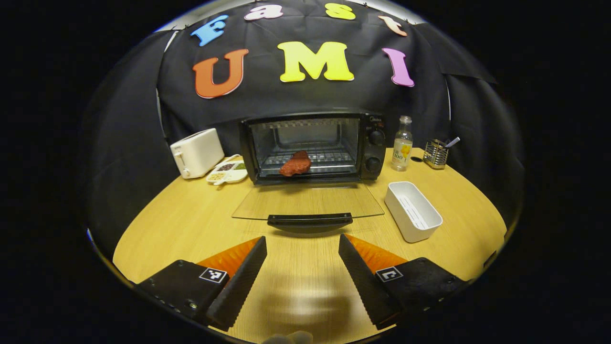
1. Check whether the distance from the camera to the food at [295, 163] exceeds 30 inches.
Nope
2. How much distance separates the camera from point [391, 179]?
14.9 inches
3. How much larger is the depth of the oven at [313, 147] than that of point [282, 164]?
4.0 inches
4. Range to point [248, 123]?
12.2 inches
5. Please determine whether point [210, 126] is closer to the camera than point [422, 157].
Nope
